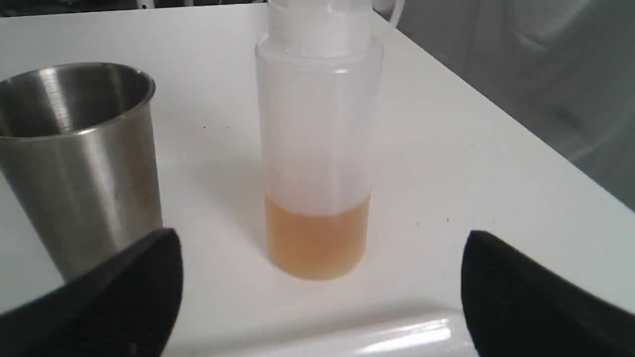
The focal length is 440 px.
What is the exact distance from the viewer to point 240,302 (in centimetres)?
27.1

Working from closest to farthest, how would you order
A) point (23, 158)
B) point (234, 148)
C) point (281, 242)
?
point (23, 158)
point (281, 242)
point (234, 148)

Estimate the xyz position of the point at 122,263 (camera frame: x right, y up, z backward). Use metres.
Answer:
(-0.040, -0.019, -0.092)

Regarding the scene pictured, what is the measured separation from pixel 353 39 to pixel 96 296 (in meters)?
0.166

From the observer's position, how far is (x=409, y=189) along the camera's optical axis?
0.377m

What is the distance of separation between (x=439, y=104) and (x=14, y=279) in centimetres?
43.3

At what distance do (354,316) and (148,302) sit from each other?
0.191 metres

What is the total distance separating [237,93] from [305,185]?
304 mm

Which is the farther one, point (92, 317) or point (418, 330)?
point (418, 330)

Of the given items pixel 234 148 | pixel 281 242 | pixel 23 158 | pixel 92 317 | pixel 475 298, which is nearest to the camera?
pixel 92 317

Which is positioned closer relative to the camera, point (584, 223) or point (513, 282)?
point (513, 282)

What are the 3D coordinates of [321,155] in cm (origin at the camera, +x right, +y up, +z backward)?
(0.2, 0.7, -23.4)

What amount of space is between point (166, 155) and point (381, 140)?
205 millimetres

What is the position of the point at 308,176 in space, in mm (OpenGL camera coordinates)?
(-6, -4, -243)

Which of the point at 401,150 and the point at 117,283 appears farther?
the point at 401,150

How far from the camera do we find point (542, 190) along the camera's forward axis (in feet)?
1.266

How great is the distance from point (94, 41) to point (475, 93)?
52.8 cm

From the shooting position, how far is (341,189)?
249mm

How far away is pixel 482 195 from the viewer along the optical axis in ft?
1.230

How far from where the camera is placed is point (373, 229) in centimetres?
33.3

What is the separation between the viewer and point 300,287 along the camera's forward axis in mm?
284

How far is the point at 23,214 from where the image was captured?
32.5 cm

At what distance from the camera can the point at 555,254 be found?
320 mm
